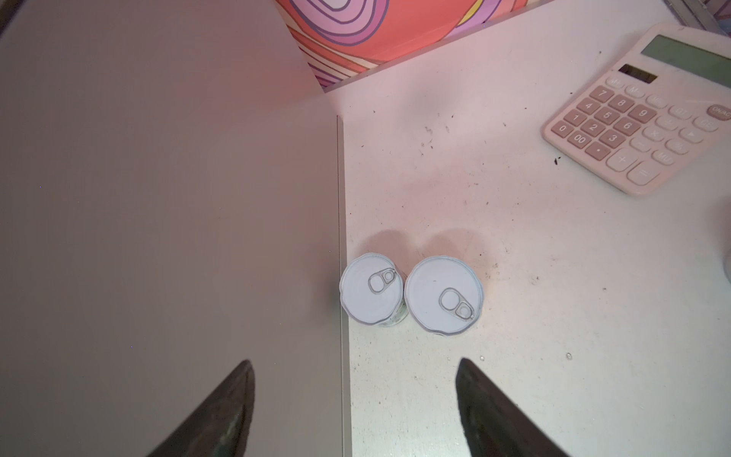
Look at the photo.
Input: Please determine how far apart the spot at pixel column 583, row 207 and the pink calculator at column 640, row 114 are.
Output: ~105 mm
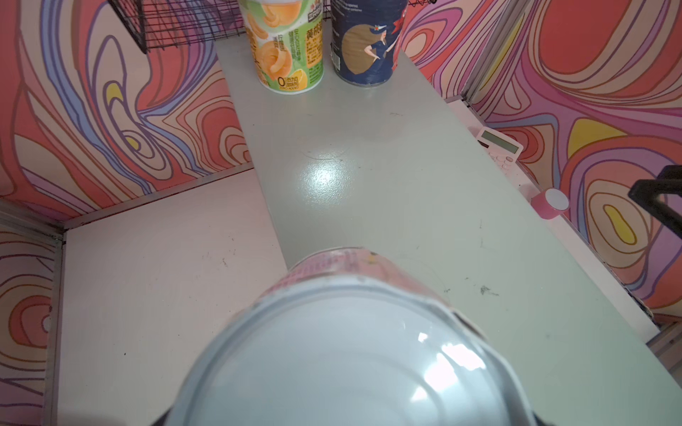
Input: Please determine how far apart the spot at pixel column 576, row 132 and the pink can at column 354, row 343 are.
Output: ~792 mm
